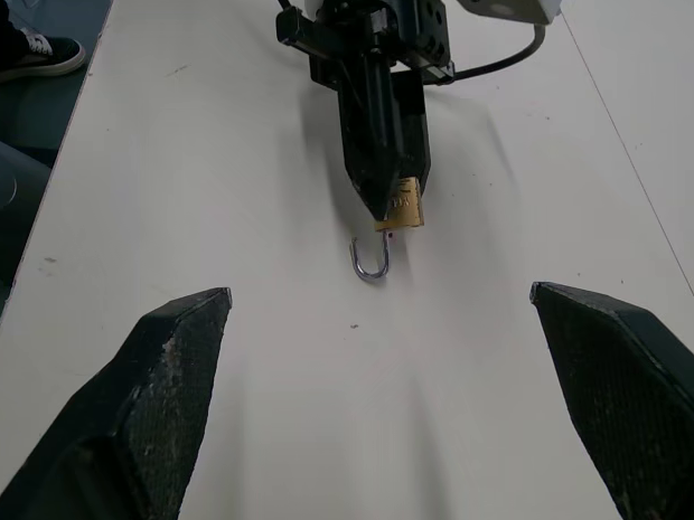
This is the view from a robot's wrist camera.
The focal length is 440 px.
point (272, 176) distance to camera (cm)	24.0
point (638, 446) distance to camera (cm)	6.9
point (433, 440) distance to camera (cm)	19.9
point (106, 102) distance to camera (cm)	23.3
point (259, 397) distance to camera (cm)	18.4
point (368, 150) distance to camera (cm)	19.7
